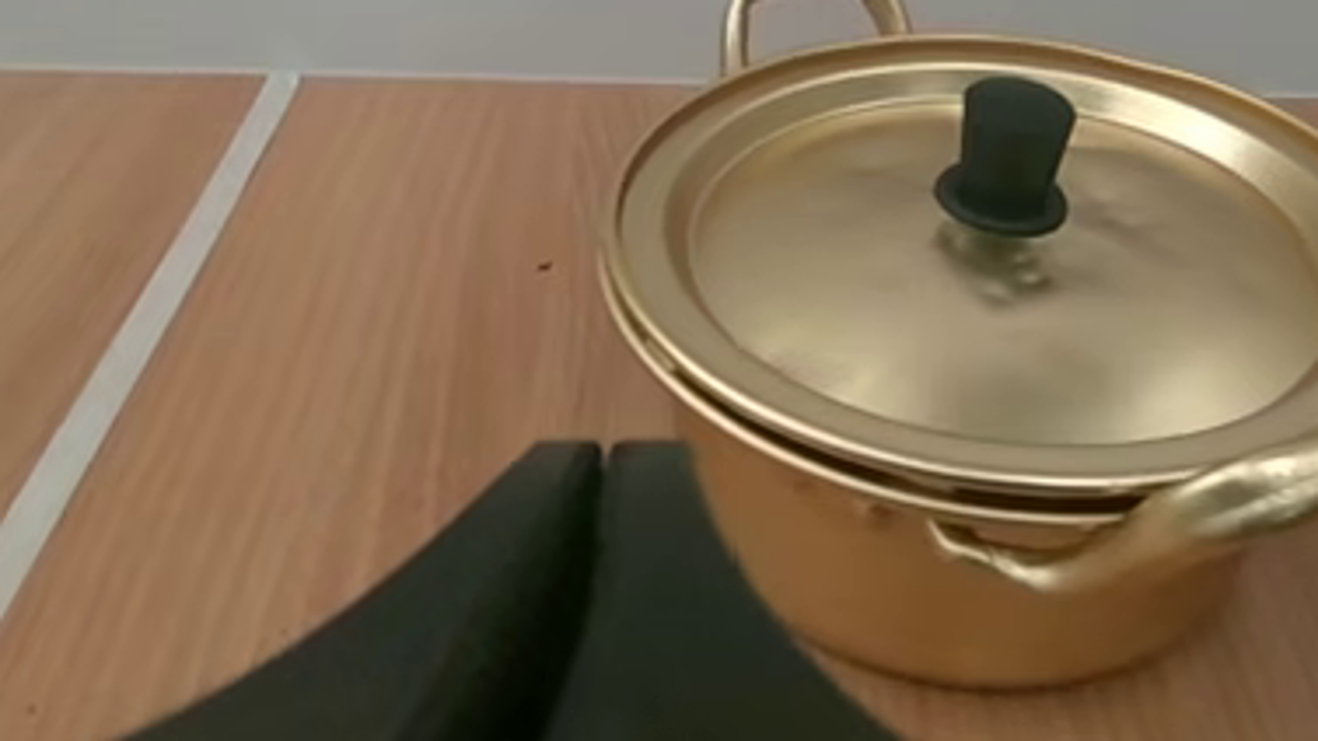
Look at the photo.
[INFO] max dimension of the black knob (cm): 3.2
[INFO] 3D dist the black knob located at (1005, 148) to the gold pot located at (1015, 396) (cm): 5.4
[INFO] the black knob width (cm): 2.1
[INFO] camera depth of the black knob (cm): 27.2
